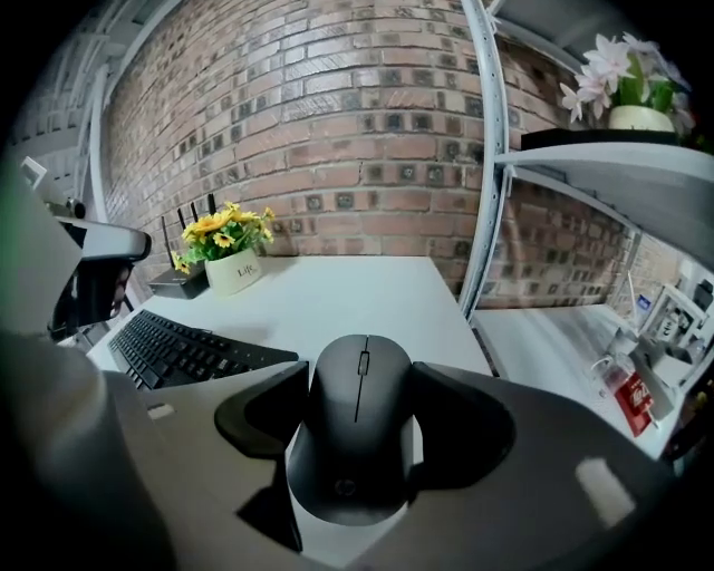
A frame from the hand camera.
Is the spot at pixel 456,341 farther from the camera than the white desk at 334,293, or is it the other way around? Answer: the white desk at 334,293
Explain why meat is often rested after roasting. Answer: Resting lets the juices settle and thicken so that less is lost when the meat is carved.
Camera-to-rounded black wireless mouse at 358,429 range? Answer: 6.3 cm
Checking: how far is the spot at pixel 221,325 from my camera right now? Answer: 22.8 cm
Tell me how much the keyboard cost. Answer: Can't tell from the photo
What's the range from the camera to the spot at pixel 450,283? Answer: 45.2 cm
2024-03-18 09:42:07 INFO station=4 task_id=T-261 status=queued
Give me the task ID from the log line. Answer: T-261
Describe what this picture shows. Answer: A gripper is positioned around a black computer mouse above a white desk with a keyboard and a pot of yellow flowers, in front of a brick-patterned wall.
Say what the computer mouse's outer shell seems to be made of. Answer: Plastic, it seems
